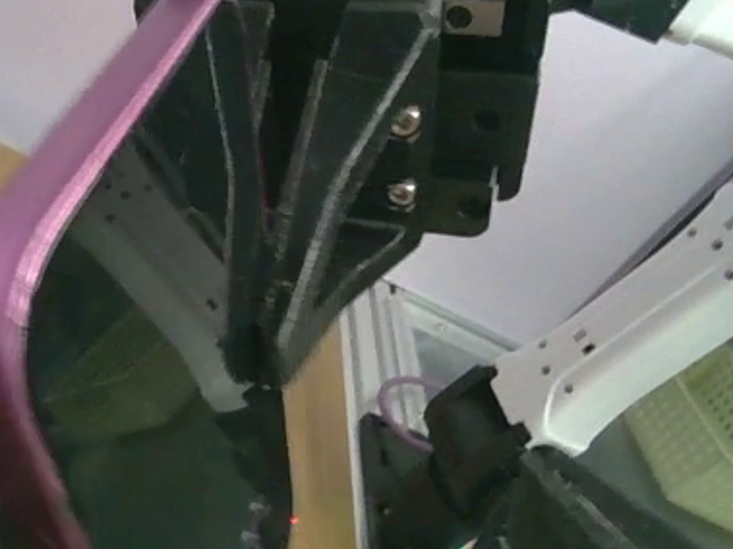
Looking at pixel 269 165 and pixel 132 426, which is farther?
pixel 269 165

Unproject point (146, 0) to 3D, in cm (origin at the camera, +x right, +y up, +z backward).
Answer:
(-5.3, 6.6, -17.4)

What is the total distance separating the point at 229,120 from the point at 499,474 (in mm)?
424

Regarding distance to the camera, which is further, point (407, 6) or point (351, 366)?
point (351, 366)

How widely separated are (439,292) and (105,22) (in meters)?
0.45

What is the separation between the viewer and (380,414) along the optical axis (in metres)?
0.66

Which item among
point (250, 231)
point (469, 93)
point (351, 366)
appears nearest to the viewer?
point (250, 231)

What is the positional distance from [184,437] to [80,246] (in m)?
0.04

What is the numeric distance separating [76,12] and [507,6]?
546mm

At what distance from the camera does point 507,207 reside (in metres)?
0.79

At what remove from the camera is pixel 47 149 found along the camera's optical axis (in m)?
0.07

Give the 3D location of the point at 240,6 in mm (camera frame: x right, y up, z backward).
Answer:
(-27, 59, -161)

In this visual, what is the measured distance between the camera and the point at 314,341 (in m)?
0.15

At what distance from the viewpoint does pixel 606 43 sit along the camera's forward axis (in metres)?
0.69

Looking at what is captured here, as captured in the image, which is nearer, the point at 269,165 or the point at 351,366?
the point at 269,165

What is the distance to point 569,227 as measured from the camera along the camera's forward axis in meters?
0.81

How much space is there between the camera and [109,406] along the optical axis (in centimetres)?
7.6

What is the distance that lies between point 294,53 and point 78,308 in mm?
119

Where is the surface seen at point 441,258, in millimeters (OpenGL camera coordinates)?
(78, 19, -821)

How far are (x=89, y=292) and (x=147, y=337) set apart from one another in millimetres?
16

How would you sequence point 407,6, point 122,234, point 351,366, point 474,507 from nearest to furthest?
point 122,234 < point 407,6 < point 474,507 < point 351,366

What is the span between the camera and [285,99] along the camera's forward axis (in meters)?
0.18

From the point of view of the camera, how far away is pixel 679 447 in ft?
2.75
